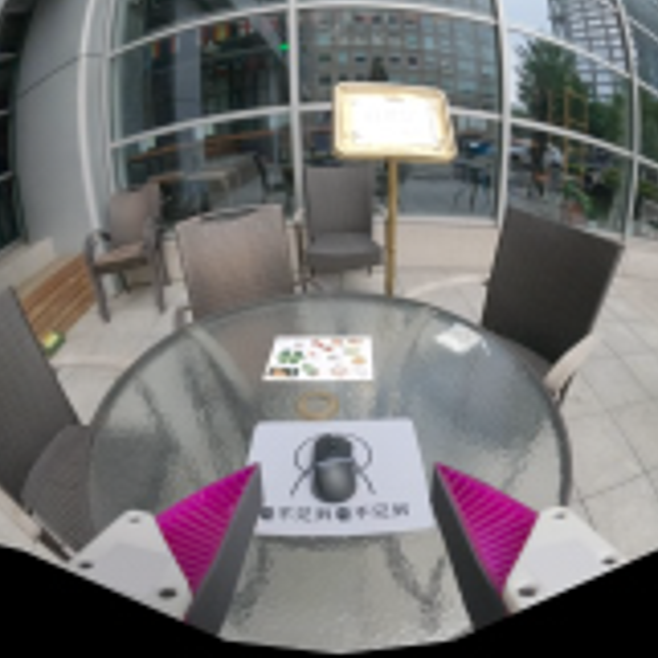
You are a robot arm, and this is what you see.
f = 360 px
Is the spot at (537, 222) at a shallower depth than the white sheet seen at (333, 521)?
no
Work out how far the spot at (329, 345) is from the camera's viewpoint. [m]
0.791 metres or so.
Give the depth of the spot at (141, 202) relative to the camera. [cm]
Depth: 269.0 centimetres.
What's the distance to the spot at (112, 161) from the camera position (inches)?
105.1 inches.
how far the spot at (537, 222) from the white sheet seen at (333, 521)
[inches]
The distance is about 49.9 inches.
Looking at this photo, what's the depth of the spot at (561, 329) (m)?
That's 1.130 metres.
